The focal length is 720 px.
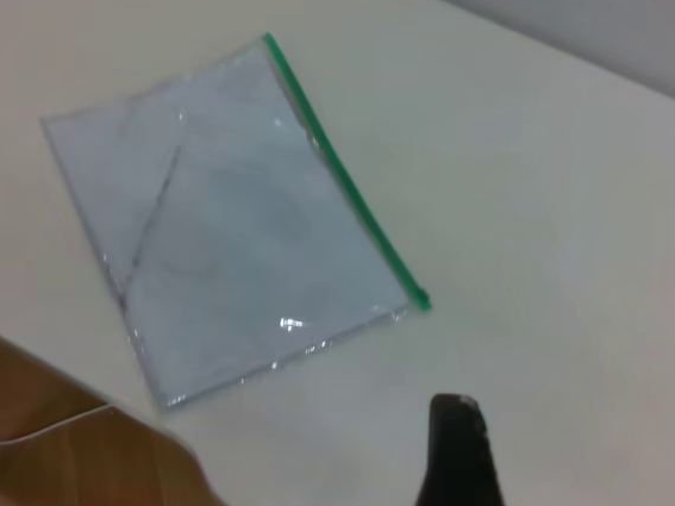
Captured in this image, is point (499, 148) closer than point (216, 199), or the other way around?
point (216, 199)

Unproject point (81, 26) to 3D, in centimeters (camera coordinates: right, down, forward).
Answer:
(-25.5, -22.6, 72.7)

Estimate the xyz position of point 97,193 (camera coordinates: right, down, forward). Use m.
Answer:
(-0.207, -0.051, 0.626)

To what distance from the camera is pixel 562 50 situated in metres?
0.795

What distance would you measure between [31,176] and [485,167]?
0.408 meters

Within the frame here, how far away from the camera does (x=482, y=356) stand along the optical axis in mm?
582

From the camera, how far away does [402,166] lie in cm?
67.7

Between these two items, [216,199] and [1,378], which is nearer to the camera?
[216,199]

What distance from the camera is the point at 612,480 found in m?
0.540

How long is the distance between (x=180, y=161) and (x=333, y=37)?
0.224 m

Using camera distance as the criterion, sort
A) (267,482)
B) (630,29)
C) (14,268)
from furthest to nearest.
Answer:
(630,29), (14,268), (267,482)

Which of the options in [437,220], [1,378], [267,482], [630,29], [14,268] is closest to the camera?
[267,482]

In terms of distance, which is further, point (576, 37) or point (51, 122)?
point (576, 37)

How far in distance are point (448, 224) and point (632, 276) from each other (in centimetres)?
16.6

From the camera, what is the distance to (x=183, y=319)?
22.52 inches

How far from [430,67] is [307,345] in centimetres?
34.0

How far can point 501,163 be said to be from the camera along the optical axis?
2.264 feet

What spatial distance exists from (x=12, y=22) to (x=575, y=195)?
1.878 feet

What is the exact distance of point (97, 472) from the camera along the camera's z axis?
1341mm

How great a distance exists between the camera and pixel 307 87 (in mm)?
716

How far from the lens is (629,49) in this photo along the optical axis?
76.2 centimetres

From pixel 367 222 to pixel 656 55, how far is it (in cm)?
36.8

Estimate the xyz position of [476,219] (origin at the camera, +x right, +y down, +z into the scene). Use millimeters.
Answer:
(125, -30, 653)
